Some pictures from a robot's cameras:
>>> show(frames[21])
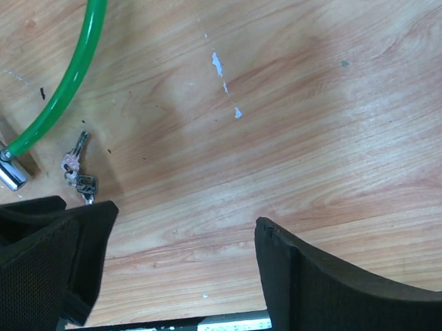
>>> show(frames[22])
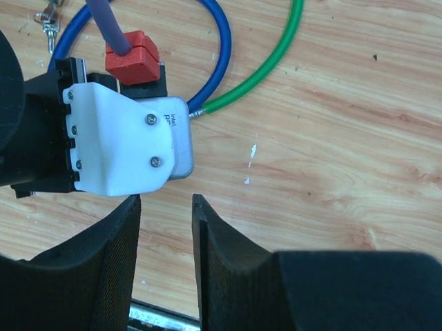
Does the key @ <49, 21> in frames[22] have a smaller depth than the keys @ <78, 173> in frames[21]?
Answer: no
